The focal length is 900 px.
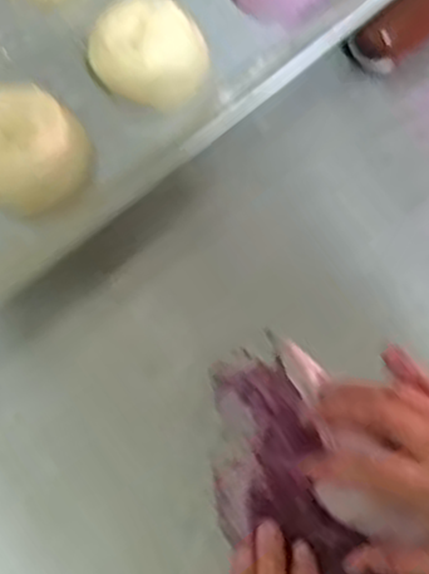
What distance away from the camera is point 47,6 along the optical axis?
583 millimetres

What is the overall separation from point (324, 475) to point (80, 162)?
228 millimetres

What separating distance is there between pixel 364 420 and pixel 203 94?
222mm

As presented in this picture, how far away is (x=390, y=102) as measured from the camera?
57.3cm

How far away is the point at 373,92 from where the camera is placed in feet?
1.88

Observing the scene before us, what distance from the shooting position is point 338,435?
480mm

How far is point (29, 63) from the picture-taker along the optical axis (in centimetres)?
58.7

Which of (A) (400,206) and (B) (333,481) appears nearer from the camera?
(B) (333,481)

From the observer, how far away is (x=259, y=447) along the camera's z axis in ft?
1.71

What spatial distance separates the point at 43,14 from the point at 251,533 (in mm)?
351

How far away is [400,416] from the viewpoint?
0.48m

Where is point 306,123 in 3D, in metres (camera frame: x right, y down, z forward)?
(0.058, -0.102, 0.560)

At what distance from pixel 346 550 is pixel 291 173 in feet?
0.74

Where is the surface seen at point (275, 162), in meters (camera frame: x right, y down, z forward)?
(0.038, -0.078, 0.565)

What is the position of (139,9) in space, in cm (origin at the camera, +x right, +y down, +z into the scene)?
(-4.5, -16.6, 53.8)

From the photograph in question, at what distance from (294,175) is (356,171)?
39 mm

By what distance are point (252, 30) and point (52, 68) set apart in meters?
0.13

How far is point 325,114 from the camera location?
1.845 ft

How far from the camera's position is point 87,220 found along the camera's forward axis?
58.1 cm
